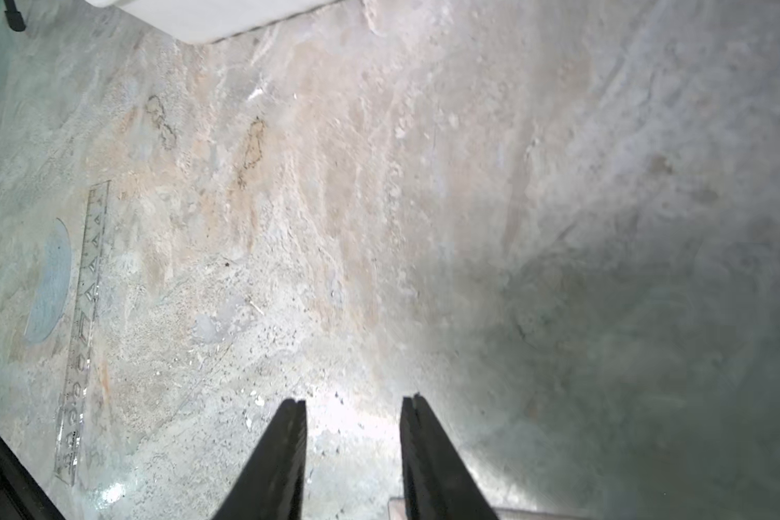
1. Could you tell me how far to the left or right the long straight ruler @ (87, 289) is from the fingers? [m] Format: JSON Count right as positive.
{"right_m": -0.201}
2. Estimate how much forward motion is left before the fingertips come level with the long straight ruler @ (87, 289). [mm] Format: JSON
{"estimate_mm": 152}
